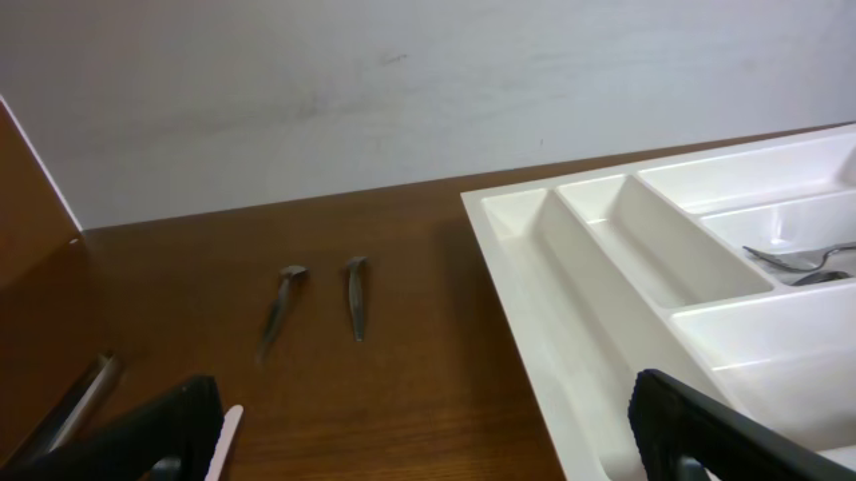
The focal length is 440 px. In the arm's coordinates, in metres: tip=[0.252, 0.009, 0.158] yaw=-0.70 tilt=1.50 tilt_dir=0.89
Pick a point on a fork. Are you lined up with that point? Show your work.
Fork: pixel (804, 261)
Where the gripper would land, going straight down: below the image
Error right in the image ≈ 0.291 m
Error up in the image ≈ 0.238 m
Image right, in the arm's axes = (cos(yaw), sin(yaw)) = (cos(-0.70), sin(-0.70)) = (0.765, -0.644)
Image up, in the arm's axes = (-sin(yaw), cos(yaw)) = (0.644, 0.765)
Move = error right · image right + error up · image up = 0.291 · (0.765, -0.644) + 0.238 · (0.644, 0.765) = (0.376, -0.005) m
Goal = tip + move = (0.252, 0.009) + (0.376, -0.005) = (0.628, 0.004) m
Distance to move = √(0.376² + (-0.005)²) = 0.376 m
Lined up (within 0.02 m)? 0.376 ≥ 0.02, so no
